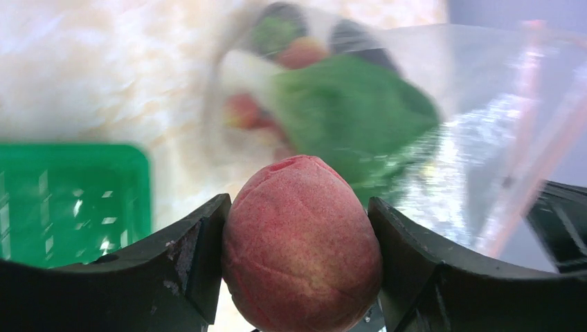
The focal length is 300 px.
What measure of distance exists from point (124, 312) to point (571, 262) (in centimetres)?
32.1

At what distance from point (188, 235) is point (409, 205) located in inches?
7.64

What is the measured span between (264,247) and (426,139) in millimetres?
183

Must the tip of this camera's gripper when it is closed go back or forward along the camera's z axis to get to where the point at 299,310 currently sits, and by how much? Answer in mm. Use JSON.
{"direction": "back", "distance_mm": 51}

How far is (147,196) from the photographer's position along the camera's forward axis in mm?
252

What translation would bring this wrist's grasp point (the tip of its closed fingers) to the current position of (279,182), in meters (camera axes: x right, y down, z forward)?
(-0.007, -0.013, -0.033)

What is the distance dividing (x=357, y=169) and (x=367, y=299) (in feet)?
0.480

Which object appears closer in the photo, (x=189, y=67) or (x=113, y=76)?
(x=113, y=76)

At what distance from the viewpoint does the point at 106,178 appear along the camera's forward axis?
28.4 centimetres

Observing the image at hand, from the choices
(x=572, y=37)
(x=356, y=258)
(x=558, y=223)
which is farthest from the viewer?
(x=572, y=37)

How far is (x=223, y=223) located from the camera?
134 millimetres

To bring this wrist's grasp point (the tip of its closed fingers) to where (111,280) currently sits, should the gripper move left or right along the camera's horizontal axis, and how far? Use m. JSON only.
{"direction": "left", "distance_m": 0.036}

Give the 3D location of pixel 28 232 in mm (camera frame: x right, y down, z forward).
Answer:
(-230, 57, 252)

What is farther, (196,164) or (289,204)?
(196,164)

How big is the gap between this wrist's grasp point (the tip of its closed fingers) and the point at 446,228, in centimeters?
16.0

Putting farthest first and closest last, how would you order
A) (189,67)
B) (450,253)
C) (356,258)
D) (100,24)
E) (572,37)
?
1. (572,37)
2. (189,67)
3. (100,24)
4. (356,258)
5. (450,253)

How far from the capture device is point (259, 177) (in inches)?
4.92

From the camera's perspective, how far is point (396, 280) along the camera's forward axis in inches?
4.23

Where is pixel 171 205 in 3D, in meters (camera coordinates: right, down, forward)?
(-0.136, 0.043, 0.320)

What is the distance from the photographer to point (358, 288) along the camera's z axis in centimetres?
10.3

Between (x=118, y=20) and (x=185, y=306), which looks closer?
(x=185, y=306)

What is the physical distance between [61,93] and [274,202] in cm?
26.7

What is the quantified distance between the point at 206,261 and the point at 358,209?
6.1cm

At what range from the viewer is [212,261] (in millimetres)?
120

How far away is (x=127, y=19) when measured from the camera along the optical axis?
29.5 centimetres

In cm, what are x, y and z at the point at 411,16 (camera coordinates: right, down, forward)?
(21.4, -28.3, 56.2)

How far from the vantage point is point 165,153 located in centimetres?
31.6
